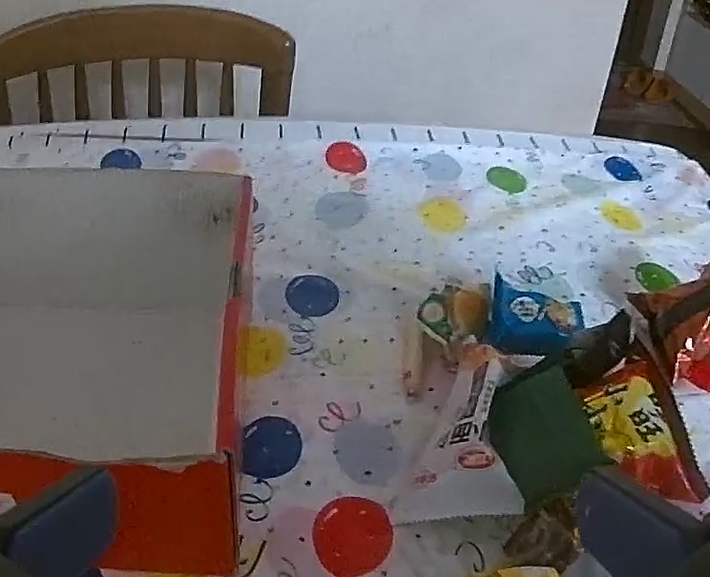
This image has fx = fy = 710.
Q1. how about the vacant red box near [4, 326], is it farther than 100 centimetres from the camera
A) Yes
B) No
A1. B

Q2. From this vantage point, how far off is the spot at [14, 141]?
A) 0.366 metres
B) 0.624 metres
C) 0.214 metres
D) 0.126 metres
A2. B

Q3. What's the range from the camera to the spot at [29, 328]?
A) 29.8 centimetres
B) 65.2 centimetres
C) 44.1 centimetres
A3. C

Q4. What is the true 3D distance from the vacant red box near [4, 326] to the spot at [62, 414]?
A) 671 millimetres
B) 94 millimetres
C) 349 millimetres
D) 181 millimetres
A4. B

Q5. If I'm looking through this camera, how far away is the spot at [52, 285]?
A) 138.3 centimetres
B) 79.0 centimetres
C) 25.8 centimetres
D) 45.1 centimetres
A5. D

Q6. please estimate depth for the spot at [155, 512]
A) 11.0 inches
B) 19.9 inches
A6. A

